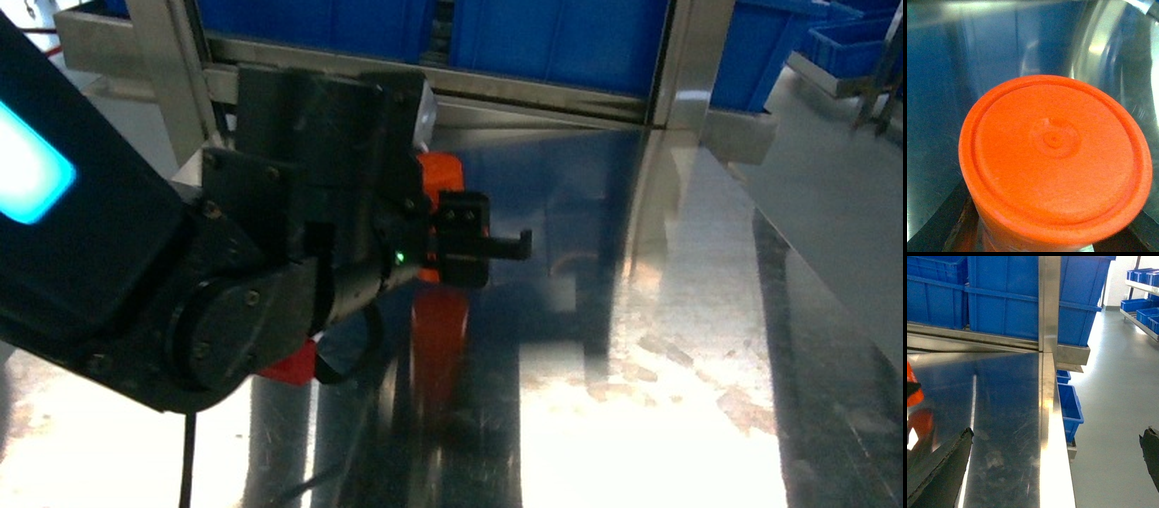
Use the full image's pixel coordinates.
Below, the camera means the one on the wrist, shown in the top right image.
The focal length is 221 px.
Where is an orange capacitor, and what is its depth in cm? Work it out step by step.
Position in the image: (1054, 160)
Edges: (967, 187), (1143, 136)
Size in pixels = √((1143 - 967)² + (187 - 136)²) = 183 px
Real size ≈ 5.1 cm
Depth = focal length · real size / size in pixels = 221 · 5.1 / 183 = 6.2 cm
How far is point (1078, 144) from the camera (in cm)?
6.1
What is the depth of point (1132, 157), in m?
0.06
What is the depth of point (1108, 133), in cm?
6.2
